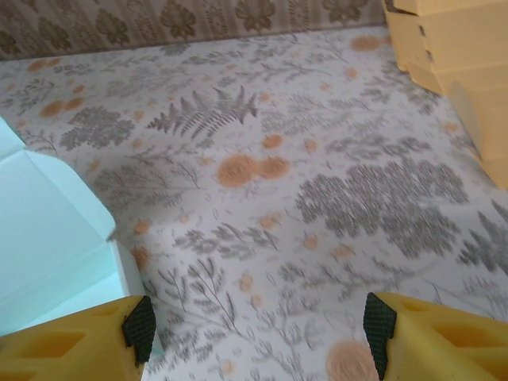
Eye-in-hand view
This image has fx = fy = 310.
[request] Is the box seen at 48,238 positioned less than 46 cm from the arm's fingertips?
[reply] Yes.
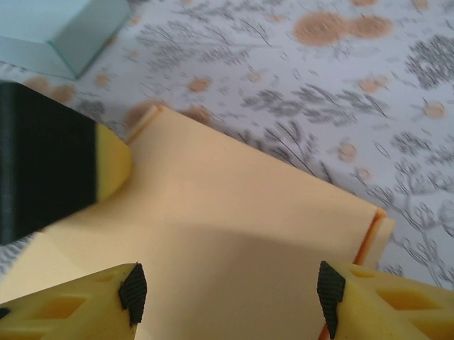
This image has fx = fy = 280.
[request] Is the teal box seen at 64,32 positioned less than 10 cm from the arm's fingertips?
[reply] No.
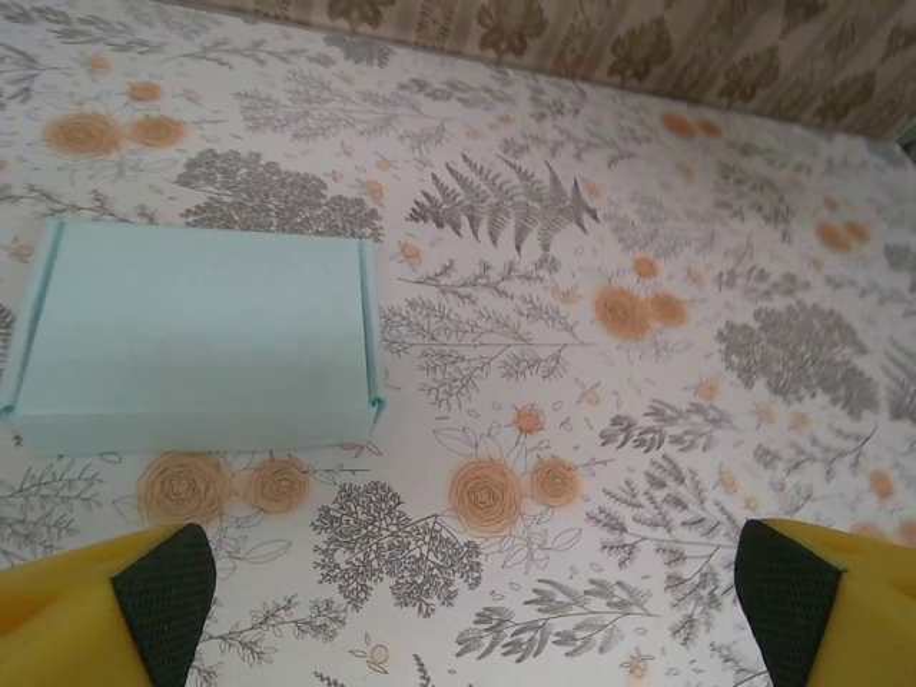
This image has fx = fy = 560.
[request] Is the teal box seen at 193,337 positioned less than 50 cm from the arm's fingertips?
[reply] Yes.
